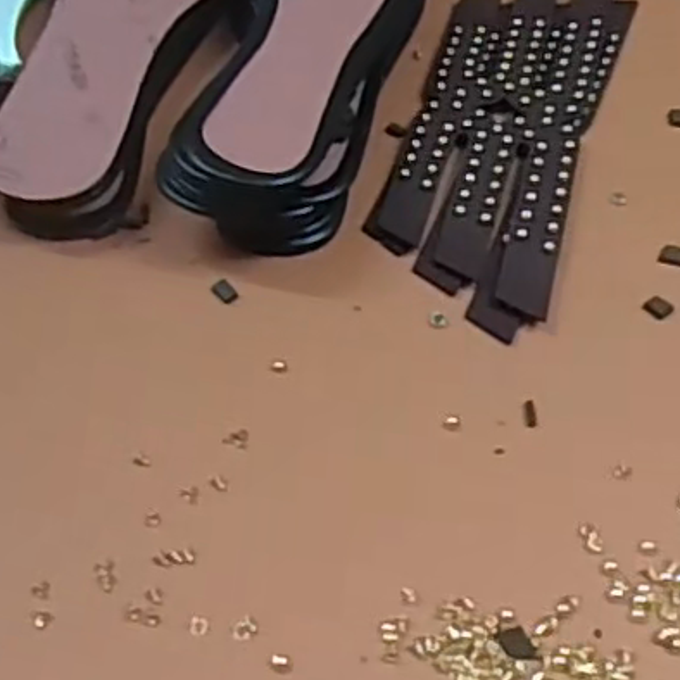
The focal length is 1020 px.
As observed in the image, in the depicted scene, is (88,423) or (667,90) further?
(667,90)

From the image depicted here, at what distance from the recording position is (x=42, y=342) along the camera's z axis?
0.365m

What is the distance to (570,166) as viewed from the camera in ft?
1.354

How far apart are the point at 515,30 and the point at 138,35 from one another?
0.566 ft

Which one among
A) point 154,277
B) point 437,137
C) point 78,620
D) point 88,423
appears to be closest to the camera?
point 78,620

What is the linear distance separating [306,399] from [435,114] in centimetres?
14.8

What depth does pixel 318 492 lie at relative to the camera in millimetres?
331

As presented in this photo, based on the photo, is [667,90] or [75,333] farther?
[667,90]

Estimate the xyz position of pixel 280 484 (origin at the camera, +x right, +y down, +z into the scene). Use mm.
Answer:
(-19, 46, 332)

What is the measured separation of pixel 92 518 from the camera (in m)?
0.323

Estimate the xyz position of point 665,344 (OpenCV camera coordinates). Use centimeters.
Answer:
(11.5, 0.1, 37.0)

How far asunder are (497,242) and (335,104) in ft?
0.266

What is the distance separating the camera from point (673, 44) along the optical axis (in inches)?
18.84

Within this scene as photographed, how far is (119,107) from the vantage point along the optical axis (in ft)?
1.340

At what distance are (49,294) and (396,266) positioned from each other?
0.430 ft

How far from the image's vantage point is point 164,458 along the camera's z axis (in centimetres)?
33.6

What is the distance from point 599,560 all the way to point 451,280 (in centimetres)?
11.6

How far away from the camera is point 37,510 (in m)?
0.325

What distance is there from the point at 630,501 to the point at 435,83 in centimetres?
20.7

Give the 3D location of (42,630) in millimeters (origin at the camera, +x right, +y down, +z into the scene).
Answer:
(-88, 85, 301)

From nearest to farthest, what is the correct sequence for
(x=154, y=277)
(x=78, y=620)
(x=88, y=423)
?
(x=78, y=620)
(x=88, y=423)
(x=154, y=277)

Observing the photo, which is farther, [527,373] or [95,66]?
[95,66]

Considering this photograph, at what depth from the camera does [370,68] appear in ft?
1.366
